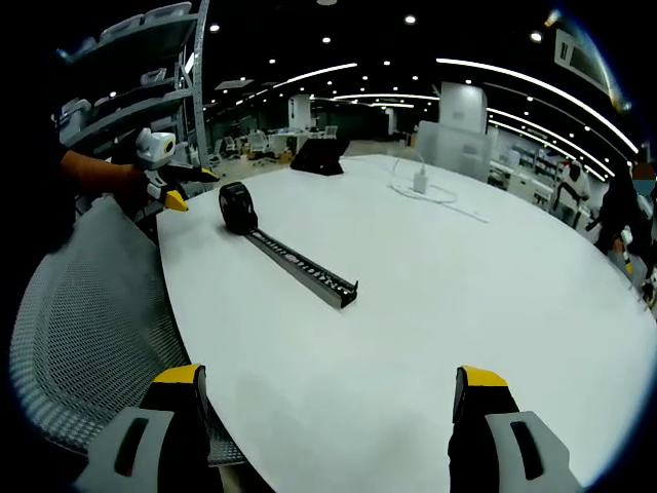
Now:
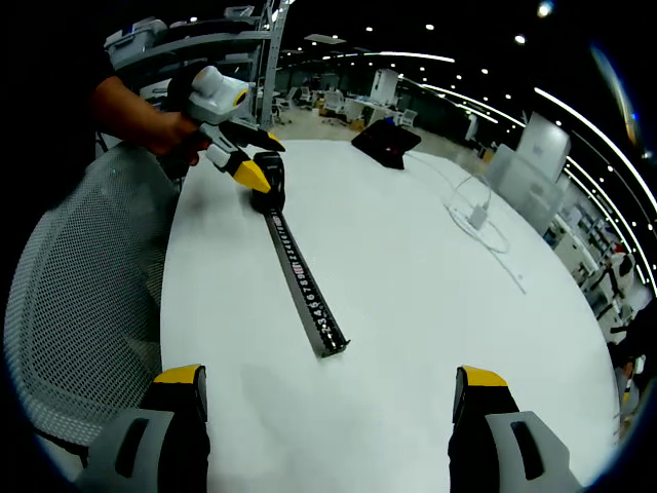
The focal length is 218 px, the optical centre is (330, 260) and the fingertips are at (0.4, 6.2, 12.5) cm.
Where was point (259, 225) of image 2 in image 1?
[242, 243]
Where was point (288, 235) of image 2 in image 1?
[271, 240]
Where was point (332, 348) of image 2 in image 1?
[345, 297]
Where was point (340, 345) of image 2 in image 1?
[351, 291]
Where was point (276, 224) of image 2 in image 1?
[257, 237]
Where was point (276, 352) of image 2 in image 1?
[299, 319]
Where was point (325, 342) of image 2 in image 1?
[339, 293]
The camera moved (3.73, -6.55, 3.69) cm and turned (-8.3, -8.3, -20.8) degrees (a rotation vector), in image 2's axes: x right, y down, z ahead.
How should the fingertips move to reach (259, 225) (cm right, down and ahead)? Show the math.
In image 1: (242, 243)
Lens distortion: small
Without the rotation = (242, 243) rotated by (8.3, 8.3, 20.8) degrees = (291, 188)
Parallax in y = 188 - 225 = -37 px
Pixels from centre = 188 - 260 = -72 px
Depth = (focal length · move down - pixels from centre · move ahead) / parallax = (218 · (-6.55) - (-72) · 3.69) / (-37) = (-1427.9 - (-265.68)) / (-37) = -1162.22 / (-37) = 31.4 cm
Right of the camera ≈ -10.8 cm
Down from the camera ≈ -5.4 cm
Offset = (right, down, depth) - fingertips = (-10.8, -5.4, 31.4) - (0.4, 6.2, 12.5) = (-11.2, -11.6, 18.9) cm
Is that point where the fingertips would close? no
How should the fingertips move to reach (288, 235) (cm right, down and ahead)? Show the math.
In image 1: (271, 240)
Lens distortion: small
Without the rotation = (271, 240) rotated by (8.3, 8.3, 20.8) degrees = (319, 195)
Parallax in y = 195 - 235 = -40 px
Pixels from centre = 195 - 260 = -65 px
Depth = (focal length · move down - pixels from centre · move ahead) / parallax = (218 · (-6.55) - (-65) · 3.69) / (-40) = (-1427.9 - (-239.85)) / (-40) = -1188.05 / (-40) = 29.7 cm
Right of the camera = (x - centre x) · depth / focal length = (288 - 330) · 29.7 / 218 = -5.7 cm
Down from the camera = (y - centre y) · depth / focal length = (235 - 260) · 29.7 / 218 = -3.4 cm
Offset = (right, down, depth) - fingertips = (-5.7, -3.4, 29.7) - (0.4, 6.2, 12.5) = (-6.1, -9.6, 17.2) cm
Is that point where the fingertips would close? no
